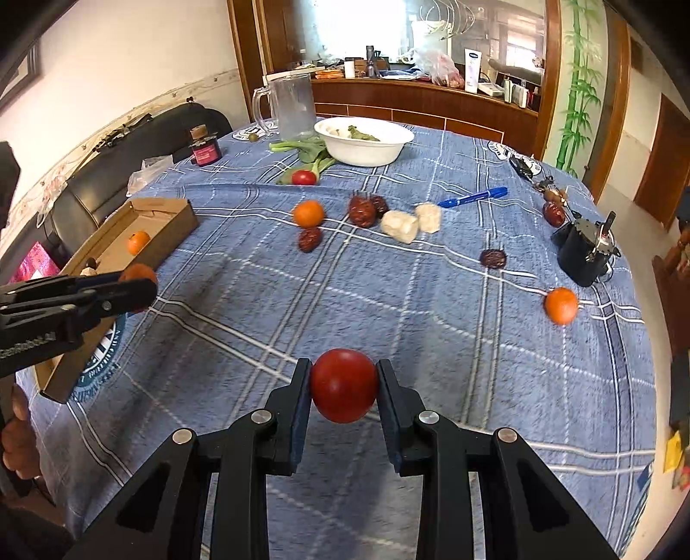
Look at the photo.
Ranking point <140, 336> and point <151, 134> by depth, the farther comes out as point <151, 134>.
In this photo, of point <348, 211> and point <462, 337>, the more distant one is point <348, 211>.
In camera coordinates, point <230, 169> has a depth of 42.0 cm.
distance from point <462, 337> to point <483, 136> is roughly 83.9 cm
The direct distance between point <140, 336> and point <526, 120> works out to 103.5 cm.
